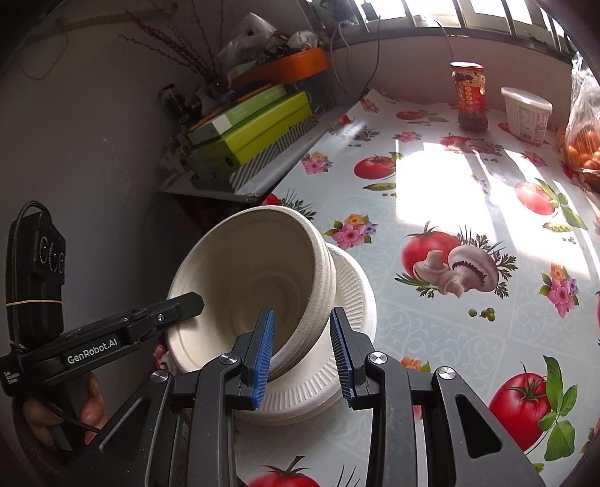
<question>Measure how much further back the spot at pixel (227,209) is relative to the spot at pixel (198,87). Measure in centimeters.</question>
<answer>31.5</answer>
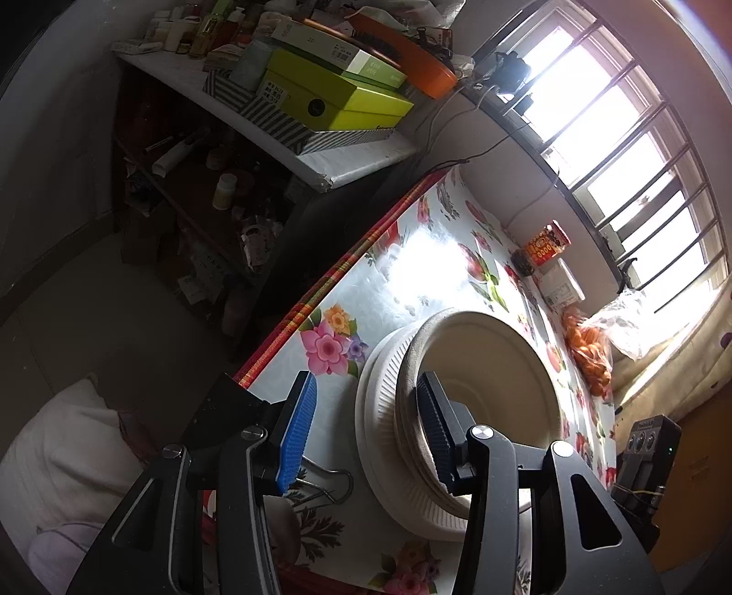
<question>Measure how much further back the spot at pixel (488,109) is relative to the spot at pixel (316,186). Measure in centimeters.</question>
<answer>22.4</answer>
